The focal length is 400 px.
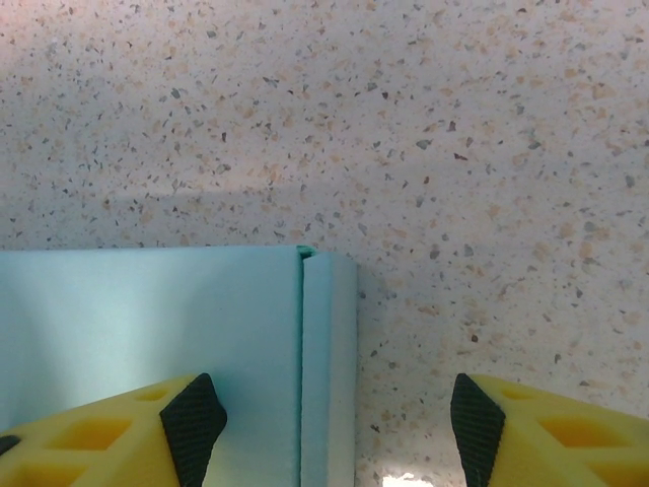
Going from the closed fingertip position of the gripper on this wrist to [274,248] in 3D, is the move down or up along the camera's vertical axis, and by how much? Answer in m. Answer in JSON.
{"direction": "up", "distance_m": 0.034}

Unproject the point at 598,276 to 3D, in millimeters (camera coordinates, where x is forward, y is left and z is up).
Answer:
(108, -75, -8)

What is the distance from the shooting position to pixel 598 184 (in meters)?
0.110

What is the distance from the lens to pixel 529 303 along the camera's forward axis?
0.112 meters

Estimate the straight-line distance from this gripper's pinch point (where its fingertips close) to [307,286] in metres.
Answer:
0.026

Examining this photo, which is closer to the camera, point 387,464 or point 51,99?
point 387,464

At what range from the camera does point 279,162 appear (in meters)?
0.138

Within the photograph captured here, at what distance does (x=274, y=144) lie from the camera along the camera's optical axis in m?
0.139

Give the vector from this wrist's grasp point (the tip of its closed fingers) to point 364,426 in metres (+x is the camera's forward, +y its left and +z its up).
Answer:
(0.029, -0.010, -0.021)

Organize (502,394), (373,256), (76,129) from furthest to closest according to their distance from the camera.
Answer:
(76,129), (373,256), (502,394)

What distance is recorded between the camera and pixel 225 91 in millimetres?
147

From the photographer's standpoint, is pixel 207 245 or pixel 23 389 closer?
pixel 23 389

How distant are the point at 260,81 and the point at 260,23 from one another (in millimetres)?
23

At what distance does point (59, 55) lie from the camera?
17.3cm

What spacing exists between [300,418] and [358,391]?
0.035 meters

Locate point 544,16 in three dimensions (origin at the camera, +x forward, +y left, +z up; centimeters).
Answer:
(11.8, -6.5, 6.9)

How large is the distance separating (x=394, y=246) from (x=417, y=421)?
5.3cm

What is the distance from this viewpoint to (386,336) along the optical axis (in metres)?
0.122

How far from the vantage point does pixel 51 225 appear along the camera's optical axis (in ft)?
0.543

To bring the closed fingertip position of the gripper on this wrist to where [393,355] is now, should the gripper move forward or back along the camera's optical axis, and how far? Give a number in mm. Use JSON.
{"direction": "forward", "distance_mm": 28}

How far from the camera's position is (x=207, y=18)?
152mm

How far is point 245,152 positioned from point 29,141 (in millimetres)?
108

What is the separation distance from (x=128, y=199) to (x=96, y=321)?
0.067 m

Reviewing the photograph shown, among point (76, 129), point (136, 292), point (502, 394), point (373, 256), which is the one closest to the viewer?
point (502, 394)

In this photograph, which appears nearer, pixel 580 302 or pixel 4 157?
pixel 580 302

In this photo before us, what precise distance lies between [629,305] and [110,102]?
195 millimetres

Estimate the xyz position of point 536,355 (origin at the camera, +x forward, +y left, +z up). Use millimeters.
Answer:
(110, -59, -30)
